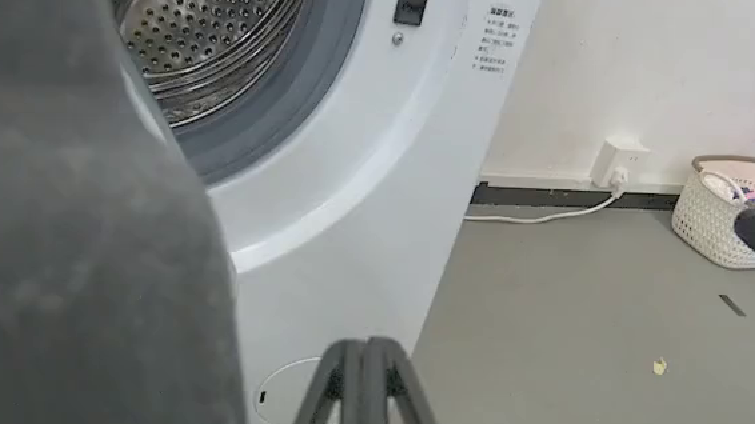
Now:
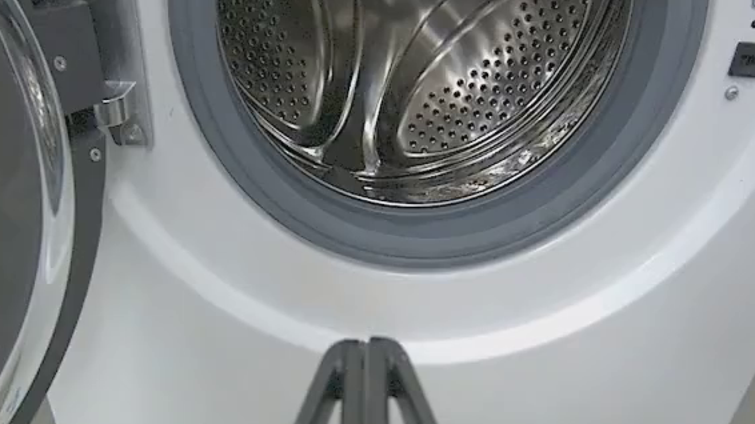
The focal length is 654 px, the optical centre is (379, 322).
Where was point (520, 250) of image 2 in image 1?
[217, 178]
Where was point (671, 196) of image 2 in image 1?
[354, 131]
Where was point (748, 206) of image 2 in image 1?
[418, 142]
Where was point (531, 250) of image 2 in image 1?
[228, 178]
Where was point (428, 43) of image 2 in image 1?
out of view
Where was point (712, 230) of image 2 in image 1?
[390, 162]
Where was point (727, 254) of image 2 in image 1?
[404, 184]
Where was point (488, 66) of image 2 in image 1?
out of view
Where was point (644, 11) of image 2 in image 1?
out of view
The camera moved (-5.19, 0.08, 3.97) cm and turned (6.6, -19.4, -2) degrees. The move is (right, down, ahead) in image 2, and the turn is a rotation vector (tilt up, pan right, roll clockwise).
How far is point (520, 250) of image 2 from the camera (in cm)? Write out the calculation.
Same point in image 1: (217, 178)
Lens distortion: small
Without the rotation = (217, 178) rotated by (-6.6, 19.4, 2) degrees = (446, 257)
Parallax in x = 446 - 520 = -74 px
Pixels from centre = 446 - 379 = 67 px
Depth = (focal length · move right - pixels from centre · move ahead) / parallax = (654 · (-5.19) - 67 · 3.97) / (-74) = (-3394.26 - 265.99) / (-74) = -3660.25 / (-74) = 49.5 cm
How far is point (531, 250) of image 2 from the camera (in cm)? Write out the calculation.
Same point in image 1: (228, 178)
Lens distortion: small
Without the rotation = (228, 178) rotated by (-6.6, 19.4, 2) degrees = (457, 257)
Parallax in x = 457 - 531 = -74 px
Pixels from centre = 457 - 379 = 78 px
Depth = (focal length · move right - pixels from centre · move ahead) / parallax = (654 · (-5.19) - 78 · 3.97) / (-74) = (-3394.26 - 309.66) / (-74) = -3703.92 / (-74) = 50.1 cm
